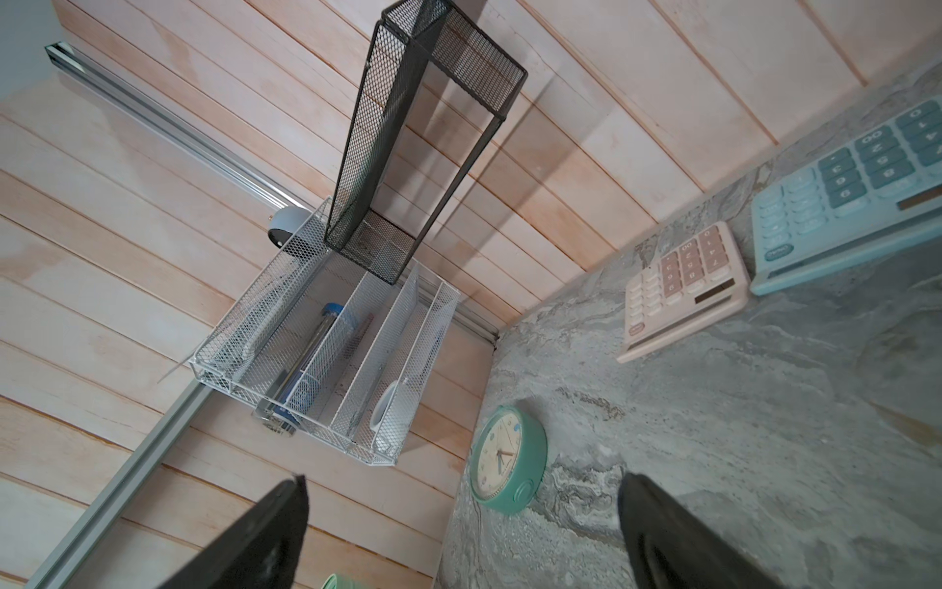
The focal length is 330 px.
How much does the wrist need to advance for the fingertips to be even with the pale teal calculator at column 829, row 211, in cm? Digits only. 18.3
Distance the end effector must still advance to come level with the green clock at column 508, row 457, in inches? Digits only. 8.9
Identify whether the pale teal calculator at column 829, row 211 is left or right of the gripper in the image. right
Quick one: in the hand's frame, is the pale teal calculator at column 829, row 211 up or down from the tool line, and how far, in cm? up: 3.4
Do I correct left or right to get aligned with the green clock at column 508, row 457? right
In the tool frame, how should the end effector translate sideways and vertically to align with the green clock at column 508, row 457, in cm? right: 5.8; down: 26.3
